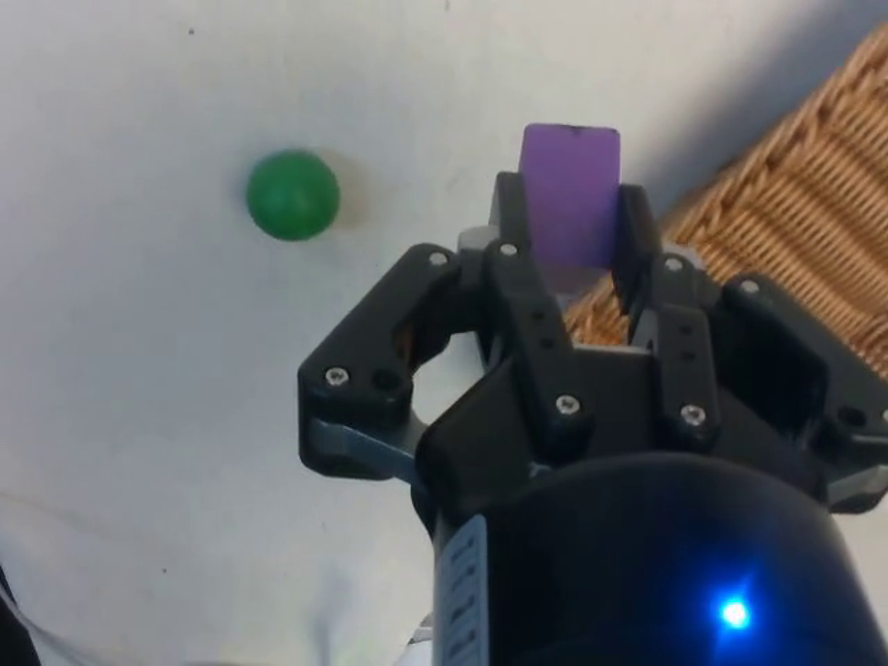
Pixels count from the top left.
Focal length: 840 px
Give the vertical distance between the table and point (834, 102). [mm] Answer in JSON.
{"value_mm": 53}
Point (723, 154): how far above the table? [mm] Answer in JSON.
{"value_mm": 0}
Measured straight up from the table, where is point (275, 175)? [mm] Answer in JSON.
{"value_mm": 30}
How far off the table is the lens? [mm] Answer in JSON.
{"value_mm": 384}
